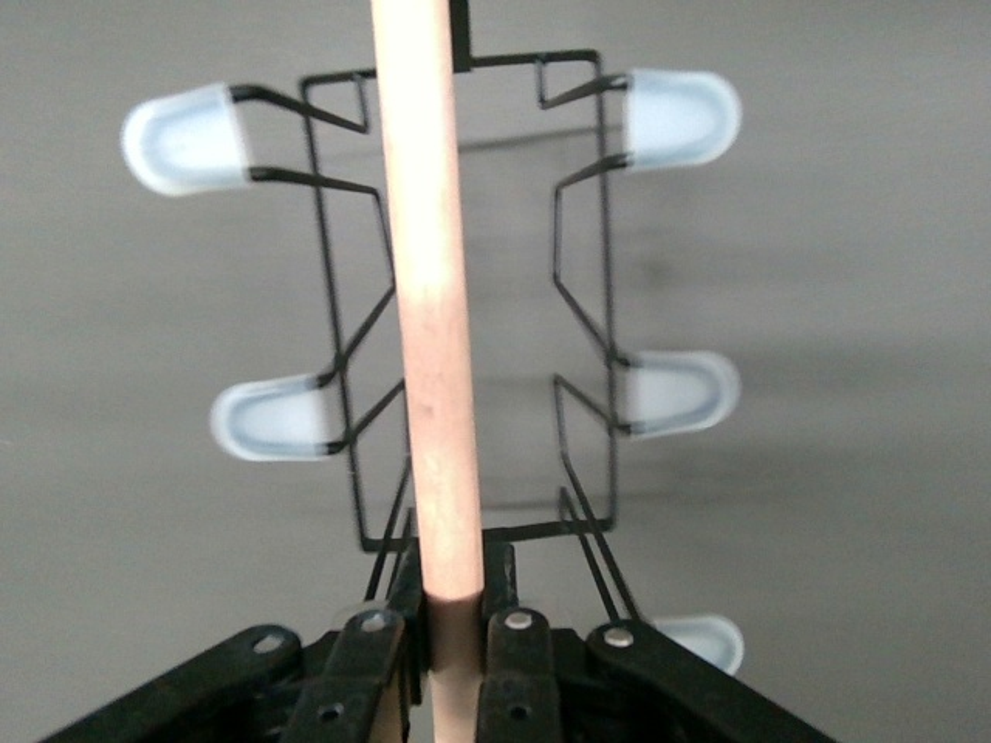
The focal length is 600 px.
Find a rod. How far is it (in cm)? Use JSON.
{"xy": [411, 27], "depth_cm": 10.3}
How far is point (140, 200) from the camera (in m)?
0.392
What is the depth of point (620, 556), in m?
0.421
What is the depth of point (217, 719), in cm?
9.8
